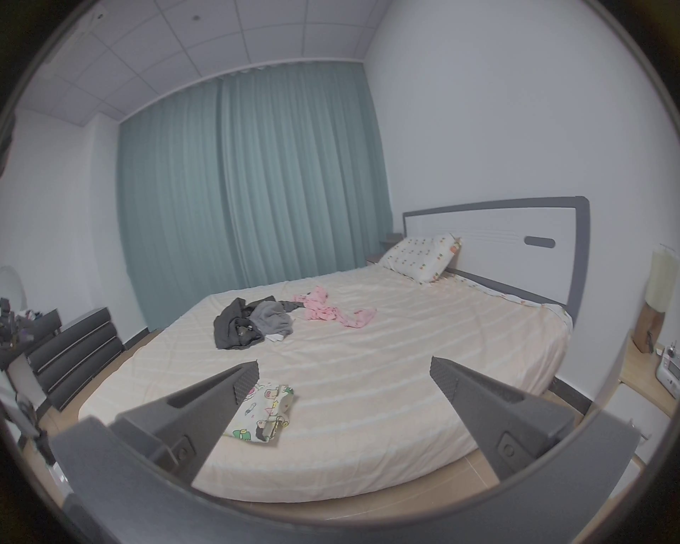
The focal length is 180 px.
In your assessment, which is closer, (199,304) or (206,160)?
(199,304)

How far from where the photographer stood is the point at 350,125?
66.17 inches

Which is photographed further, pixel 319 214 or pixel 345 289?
pixel 319 214

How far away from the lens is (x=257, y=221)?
1.732m

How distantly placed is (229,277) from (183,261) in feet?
1.988

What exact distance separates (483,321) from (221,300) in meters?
1.659

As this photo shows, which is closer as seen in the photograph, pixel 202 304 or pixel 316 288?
pixel 316 288

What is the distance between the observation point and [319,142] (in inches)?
65.84

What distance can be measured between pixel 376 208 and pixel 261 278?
4.875 feet

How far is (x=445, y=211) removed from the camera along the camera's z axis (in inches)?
43.98

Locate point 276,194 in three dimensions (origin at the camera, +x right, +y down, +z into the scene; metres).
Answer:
(-0.631, -0.786, 1.714)

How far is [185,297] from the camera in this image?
174.6 cm

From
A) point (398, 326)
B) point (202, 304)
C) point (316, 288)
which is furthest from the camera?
point (202, 304)

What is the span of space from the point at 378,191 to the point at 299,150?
3.158 ft

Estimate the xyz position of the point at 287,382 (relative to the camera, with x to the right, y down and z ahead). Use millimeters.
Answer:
(-148, 315, 467)

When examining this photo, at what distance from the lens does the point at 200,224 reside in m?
1.622

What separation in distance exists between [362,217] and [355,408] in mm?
1862

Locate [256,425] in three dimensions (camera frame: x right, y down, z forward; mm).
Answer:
(-168, 310, 283)

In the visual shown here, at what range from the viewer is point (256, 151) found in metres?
1.559

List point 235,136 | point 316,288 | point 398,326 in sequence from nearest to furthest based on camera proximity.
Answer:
point 398,326 < point 316,288 < point 235,136

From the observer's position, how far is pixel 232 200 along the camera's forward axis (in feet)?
5.312

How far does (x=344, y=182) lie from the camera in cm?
182.5

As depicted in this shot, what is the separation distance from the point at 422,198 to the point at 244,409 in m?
1.666
